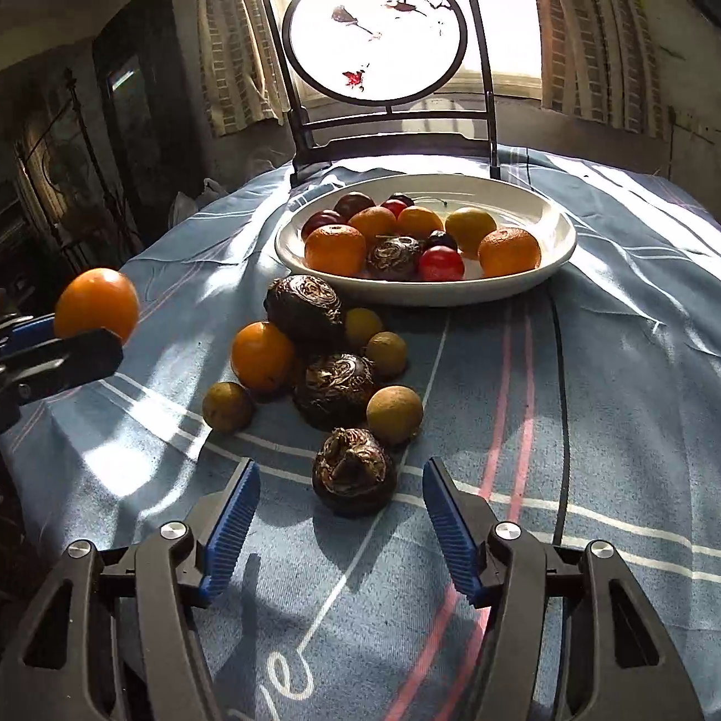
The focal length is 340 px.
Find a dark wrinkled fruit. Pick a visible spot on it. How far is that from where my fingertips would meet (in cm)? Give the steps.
Where the fingertips would meet: pixel (345, 472), depth ≈ 12.9 cm
Dark wrinkled fruit: pixel (306, 308), depth ≈ 17.3 cm
Forward = object depth - fingertip depth = 17.3 - 12.9 = 4.4 cm
Right of the fingertips ≈ -2.0 cm
Down from the fingertips ≈ -7.2 cm
Distance = sqrt(forward^2 + right^2 + down^2) = sqrt(4.4^2 + (-2.0)^2 + (-7.2)^2) = 8.7 cm
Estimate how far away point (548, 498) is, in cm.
11.3
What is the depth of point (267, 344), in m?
0.172
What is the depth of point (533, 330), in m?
0.186
